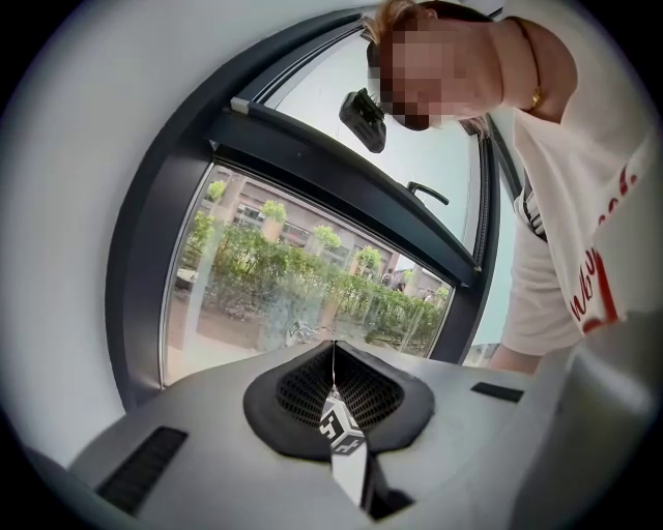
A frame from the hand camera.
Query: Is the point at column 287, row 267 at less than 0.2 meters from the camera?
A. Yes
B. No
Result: B
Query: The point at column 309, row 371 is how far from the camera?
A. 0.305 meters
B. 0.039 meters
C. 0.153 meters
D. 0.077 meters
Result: D
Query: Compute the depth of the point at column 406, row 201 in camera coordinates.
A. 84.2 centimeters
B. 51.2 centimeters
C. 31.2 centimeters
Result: C
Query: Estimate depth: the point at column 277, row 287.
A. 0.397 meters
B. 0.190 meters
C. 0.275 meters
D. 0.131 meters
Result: A
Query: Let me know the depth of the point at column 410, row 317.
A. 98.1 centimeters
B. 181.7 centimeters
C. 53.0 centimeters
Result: C
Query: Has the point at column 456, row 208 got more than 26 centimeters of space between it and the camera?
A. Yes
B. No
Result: A
